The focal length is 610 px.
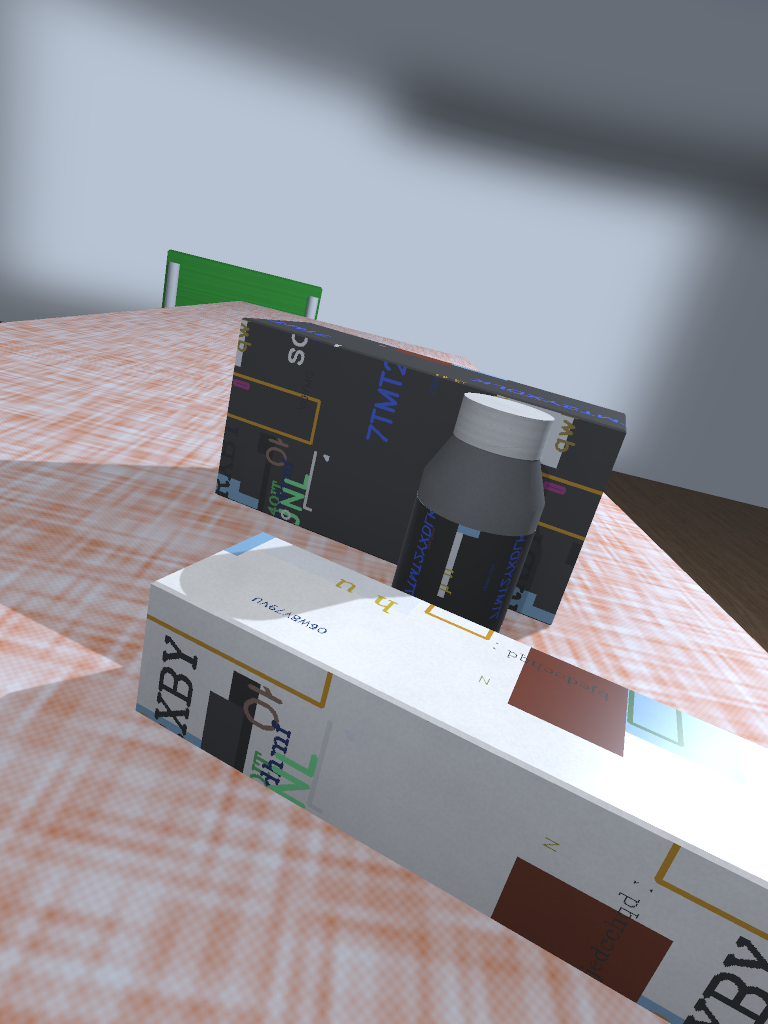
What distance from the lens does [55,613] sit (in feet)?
0.61

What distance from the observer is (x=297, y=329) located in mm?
282

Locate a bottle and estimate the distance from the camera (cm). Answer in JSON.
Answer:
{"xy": [477, 511], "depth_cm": 18.7}

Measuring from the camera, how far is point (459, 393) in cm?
24.8

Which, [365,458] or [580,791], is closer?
[580,791]

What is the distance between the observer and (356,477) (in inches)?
10.77

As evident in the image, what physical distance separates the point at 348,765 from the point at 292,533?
0.529 ft

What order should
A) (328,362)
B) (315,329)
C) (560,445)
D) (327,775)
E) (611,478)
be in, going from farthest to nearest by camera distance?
(611,478) → (315,329) → (328,362) → (560,445) → (327,775)

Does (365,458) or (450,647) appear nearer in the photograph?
(450,647)

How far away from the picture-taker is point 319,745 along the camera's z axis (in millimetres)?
134

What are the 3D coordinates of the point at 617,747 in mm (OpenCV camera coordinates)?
(49, 49, 127)

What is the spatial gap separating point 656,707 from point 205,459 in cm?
27.5

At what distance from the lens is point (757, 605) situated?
2.67 metres

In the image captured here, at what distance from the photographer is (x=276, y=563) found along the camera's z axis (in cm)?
16.6

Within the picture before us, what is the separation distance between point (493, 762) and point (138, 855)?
74 millimetres

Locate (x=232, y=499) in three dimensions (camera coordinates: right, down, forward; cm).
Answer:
(-7.5, -0.6, 30.1)

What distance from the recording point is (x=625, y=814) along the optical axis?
0.11 metres

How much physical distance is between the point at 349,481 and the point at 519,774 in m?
0.18
